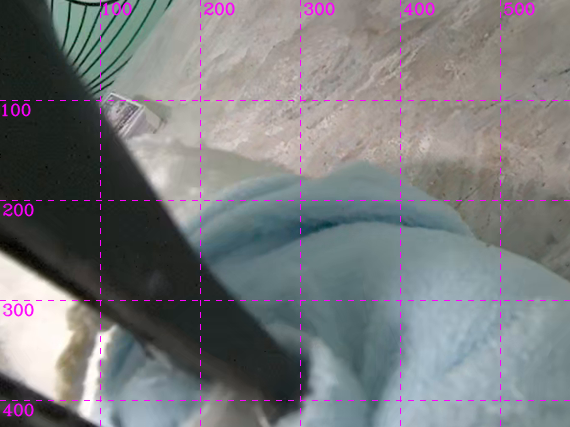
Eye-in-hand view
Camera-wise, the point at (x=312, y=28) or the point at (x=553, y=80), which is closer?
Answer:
The nearer one is the point at (x=553, y=80).
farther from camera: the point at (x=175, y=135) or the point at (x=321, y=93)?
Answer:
The point at (x=175, y=135).
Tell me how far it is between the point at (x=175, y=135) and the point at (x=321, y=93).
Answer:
Around 157 mm.
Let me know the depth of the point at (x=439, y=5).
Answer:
The camera is 344 mm from the point at (x=439, y=5).
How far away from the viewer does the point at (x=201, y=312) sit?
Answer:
The depth is 71 mm.
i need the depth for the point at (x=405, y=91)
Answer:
Approximately 322 mm.
